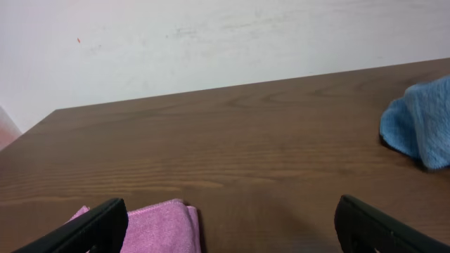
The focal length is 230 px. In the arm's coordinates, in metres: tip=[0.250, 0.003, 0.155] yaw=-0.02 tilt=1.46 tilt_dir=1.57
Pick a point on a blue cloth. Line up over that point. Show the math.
Blue cloth: at (415, 124)
Going straight down, the gripper lands: below the image
Error right in the image ≈ 0.242 m
Error up in the image ≈ 0.198 m
Image right, in the arm's axes = (cos(yaw), sin(yaw)) = (cos(-0.02), sin(-0.02)) = (1.000, -0.020)
Image up, in the arm's axes = (-sin(yaw), cos(yaw)) = (0.020, 1.000)
Move = error right * image right + error up * image up = 0.242 * (1.000, -0.020) + 0.198 * (0.020, 1.000) = (0.246, 0.193) m
Target = tip + move = (0.250, 0.003) + (0.246, 0.193) = (0.496, 0.196) m
Distance to move = sqrt(0.246^2 + 0.193^2) = 0.313 m
Lined up before moving (within 0.02 m)? 0.313 >= 0.02, so no
